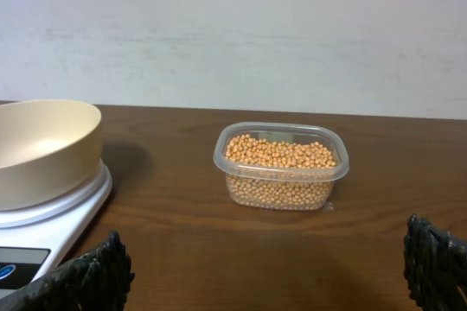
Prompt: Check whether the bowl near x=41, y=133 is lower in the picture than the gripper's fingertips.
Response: No.

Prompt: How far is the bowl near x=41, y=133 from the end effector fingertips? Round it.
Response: 0.40 metres, roughly.

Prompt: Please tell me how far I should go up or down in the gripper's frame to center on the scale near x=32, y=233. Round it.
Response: Shift 0.12 metres down.

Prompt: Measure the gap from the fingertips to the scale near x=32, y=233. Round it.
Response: About 0.29 metres from the scale near x=32, y=233.

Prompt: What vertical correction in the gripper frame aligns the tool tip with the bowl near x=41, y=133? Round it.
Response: Move the gripper 0.06 metres down.

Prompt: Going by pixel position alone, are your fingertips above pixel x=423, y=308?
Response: Yes.

